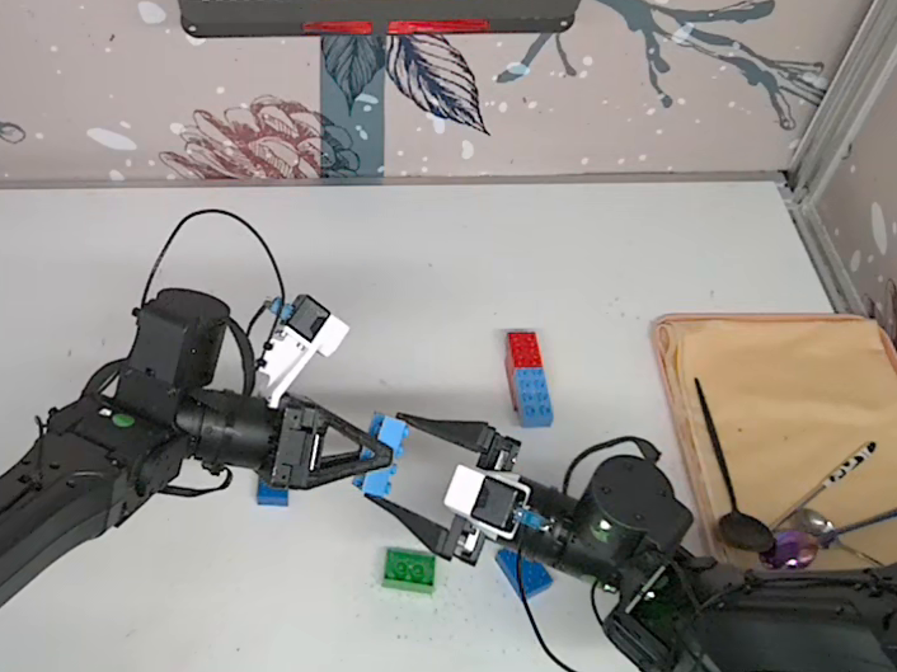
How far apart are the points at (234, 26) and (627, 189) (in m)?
0.610
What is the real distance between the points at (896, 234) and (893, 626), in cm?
77.1
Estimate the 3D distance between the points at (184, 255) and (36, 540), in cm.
22.0
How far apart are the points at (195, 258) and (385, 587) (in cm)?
41.2
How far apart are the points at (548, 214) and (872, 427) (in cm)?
43.7
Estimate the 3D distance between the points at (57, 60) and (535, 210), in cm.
63.6
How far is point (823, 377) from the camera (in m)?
1.026
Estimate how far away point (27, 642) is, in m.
0.873
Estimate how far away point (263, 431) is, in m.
0.709
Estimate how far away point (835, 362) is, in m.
1.045
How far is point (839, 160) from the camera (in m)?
1.206
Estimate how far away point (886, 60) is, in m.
1.102
